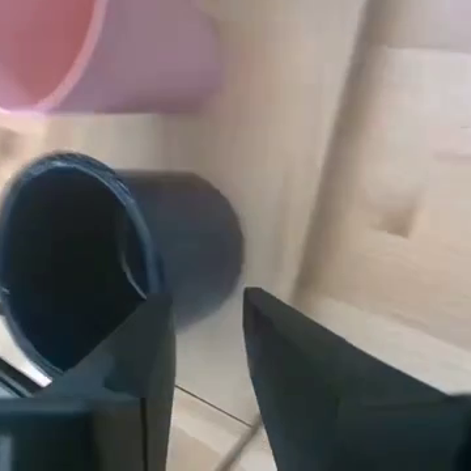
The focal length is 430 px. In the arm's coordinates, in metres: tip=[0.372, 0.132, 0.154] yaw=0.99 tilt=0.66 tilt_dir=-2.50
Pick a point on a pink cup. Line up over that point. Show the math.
Pink cup: pixel (109, 56)
Going straight down, the gripper lands at: (366, 233)
Offset right in the image ≈ -0.062 m
Offset up in the image ≈ 0.075 m
Image right, in the arm's axes = (cos(yaw), sin(yaw)) = (cos(0.99), sin(0.99)) = (0.549, 0.836)
Image up, in the arm's axes = (-sin(yaw), cos(yaw)) = (-0.836, 0.549)
Move = offset right * image right + offset up * image up = -0.062 * (0.549, 0.836) + 0.075 * (-0.836, 0.549) = (-0.097, -0.011) m
Target = tip + move = (0.372, 0.132) + (-0.097, -0.011) = (0.275, 0.121) m
Length of the move = sqrt((-0.097)^2 + (-0.011)^2) = 0.098 m
Lined up already (within 0.02 m)? 0.098 >= 0.02, so no
